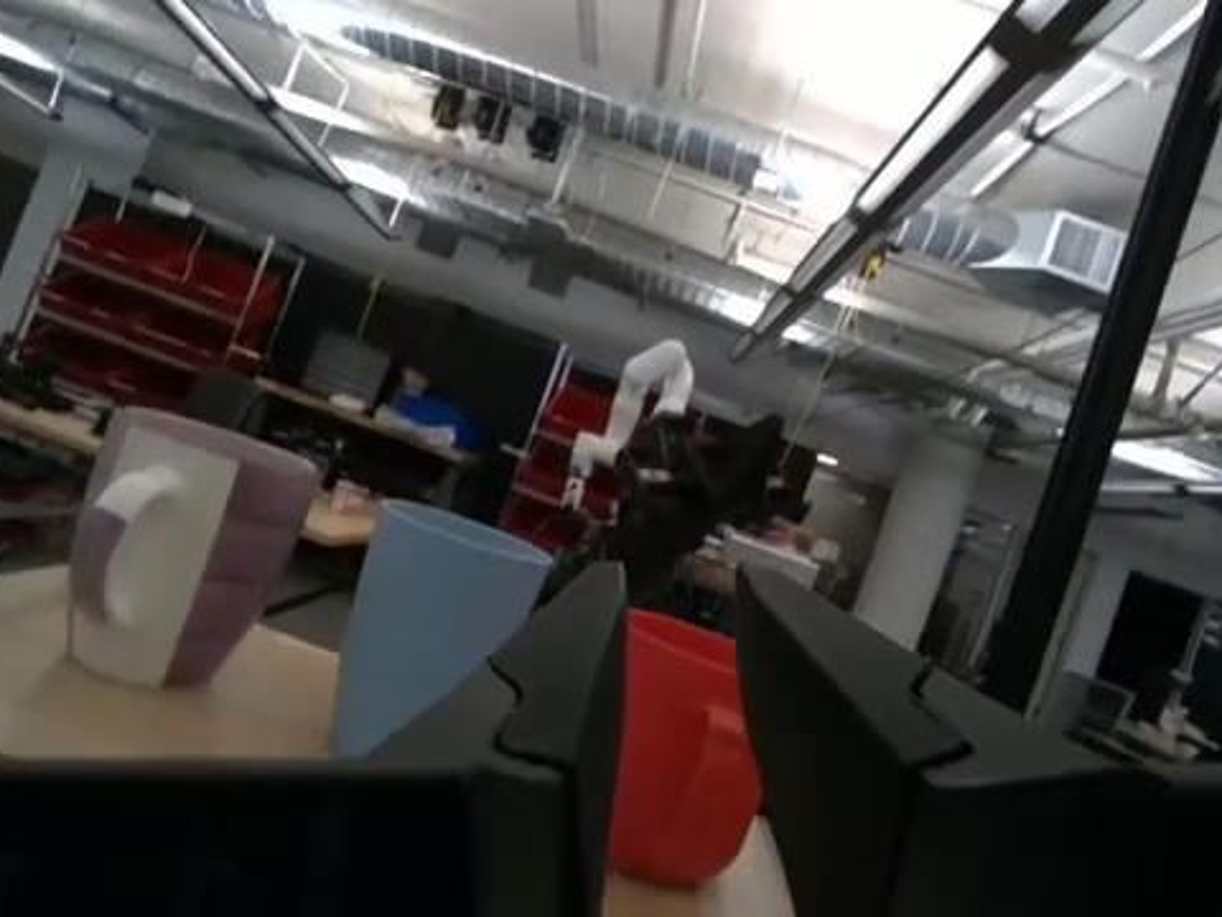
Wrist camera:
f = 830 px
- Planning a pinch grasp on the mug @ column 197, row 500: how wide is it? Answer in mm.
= 82
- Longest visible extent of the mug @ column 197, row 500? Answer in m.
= 0.119
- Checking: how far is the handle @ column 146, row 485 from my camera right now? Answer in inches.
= 12.0
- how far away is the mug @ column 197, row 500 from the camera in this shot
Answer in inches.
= 12.6
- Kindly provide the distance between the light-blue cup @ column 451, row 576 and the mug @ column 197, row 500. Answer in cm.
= 10.3
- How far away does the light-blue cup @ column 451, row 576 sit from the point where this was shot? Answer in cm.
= 32.7
